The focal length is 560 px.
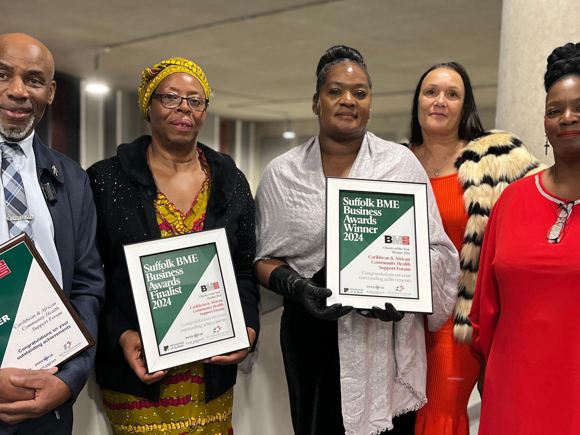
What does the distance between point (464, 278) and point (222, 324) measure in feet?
3.29

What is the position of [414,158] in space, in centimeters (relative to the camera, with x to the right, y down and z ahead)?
(46, -22, 212)

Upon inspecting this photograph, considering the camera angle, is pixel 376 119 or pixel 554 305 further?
pixel 376 119

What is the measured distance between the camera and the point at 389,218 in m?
1.86

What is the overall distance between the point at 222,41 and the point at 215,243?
7.65m

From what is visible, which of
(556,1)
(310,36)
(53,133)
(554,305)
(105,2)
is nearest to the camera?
(554,305)

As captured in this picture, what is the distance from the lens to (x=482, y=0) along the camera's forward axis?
6.71 metres

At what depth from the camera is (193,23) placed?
7975mm

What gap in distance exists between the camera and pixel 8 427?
59.3 inches

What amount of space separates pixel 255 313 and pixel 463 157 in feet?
3.63

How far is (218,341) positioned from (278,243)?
16.9 inches

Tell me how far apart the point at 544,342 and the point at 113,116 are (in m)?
12.8

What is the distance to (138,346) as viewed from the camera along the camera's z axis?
68.9 inches

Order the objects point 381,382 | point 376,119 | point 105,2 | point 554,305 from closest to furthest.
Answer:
point 554,305
point 381,382
point 105,2
point 376,119

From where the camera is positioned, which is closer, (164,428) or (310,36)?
(164,428)

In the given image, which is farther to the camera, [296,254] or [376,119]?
[376,119]

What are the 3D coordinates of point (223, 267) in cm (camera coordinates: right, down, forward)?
(-21, 16, 180)

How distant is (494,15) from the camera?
7273mm

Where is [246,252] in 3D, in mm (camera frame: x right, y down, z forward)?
(-158, 127, 2035)

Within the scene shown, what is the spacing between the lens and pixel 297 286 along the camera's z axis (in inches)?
73.1

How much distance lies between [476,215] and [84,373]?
1520 mm

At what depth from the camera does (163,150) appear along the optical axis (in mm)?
2013

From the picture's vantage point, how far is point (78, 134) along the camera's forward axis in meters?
12.0
